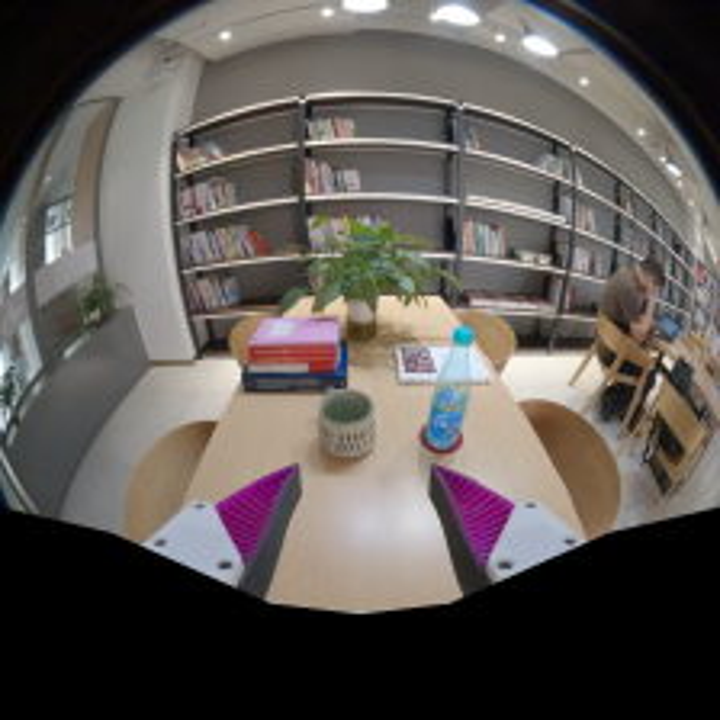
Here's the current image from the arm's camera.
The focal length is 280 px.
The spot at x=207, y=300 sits 2.14 m from the camera.
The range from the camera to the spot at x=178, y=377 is 2.04 m.
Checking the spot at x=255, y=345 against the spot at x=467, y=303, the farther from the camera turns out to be the spot at x=467, y=303.
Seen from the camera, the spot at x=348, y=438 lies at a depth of 0.45 m.
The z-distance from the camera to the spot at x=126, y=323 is 1.78 m.
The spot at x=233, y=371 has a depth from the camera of 2.14 m.
